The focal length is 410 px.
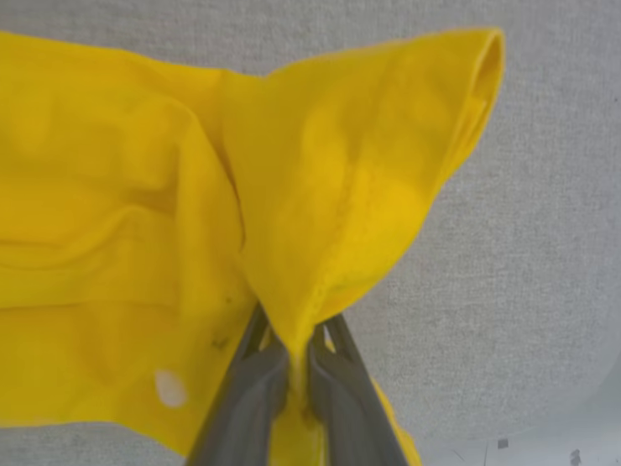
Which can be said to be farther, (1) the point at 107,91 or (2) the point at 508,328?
(2) the point at 508,328

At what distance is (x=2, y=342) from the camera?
0.135 m

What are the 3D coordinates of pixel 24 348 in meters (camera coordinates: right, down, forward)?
(-0.100, 0.040, 0.136)

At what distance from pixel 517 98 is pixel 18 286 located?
0.227 m

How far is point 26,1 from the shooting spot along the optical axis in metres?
0.139

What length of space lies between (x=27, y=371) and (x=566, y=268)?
26.5cm

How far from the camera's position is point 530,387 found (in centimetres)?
24.5

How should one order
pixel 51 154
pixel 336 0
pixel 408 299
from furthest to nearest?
pixel 408 299
pixel 336 0
pixel 51 154

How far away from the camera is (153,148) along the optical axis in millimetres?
130

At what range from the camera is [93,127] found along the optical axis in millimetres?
126

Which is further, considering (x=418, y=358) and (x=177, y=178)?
(x=418, y=358)

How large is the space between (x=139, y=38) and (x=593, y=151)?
23.2 centimetres

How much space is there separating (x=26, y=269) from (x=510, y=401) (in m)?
0.252

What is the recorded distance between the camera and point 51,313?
0.457 ft

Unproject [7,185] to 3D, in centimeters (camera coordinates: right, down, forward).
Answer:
(-9.8, -1.6, 12.8)

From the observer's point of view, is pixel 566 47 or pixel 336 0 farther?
pixel 566 47

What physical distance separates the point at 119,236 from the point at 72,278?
2.2cm

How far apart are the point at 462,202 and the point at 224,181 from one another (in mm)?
130

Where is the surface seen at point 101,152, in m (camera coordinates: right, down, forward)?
(-0.066, -0.025, 0.128)

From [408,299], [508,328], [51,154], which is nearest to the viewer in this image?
[51,154]

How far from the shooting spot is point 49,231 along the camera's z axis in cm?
13.2

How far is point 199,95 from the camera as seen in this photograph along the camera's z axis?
0.136 metres

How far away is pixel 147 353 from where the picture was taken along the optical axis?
0.142m
